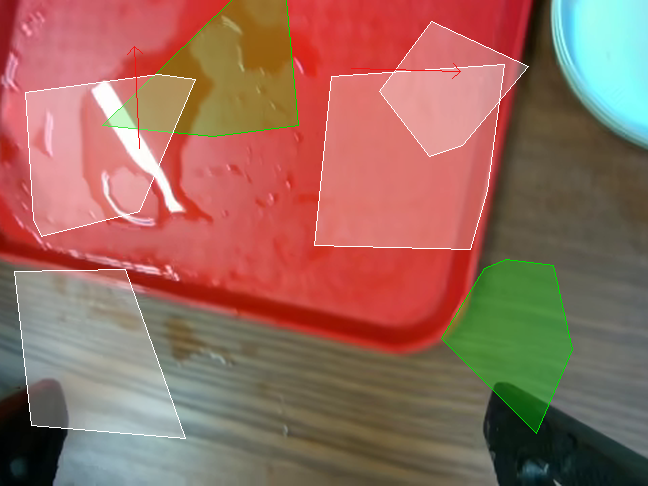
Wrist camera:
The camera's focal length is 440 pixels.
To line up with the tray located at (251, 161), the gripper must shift left.
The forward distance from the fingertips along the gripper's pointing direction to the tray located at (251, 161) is 0.250 meters.
